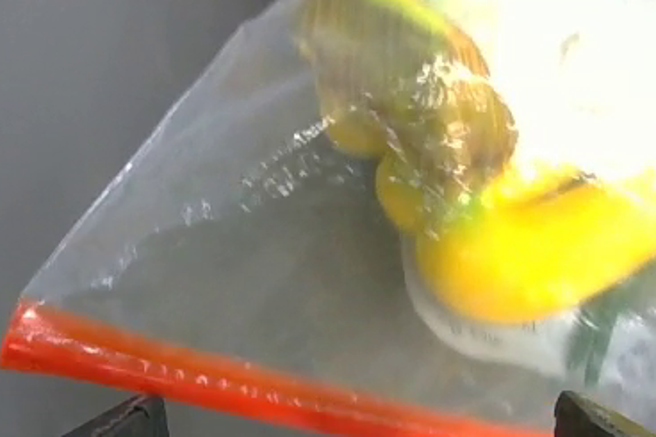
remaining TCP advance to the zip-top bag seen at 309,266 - 7 cm
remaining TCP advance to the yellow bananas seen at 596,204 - 7 cm
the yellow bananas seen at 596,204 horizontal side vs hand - right
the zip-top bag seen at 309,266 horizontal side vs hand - left
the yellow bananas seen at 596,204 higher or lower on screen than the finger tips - higher
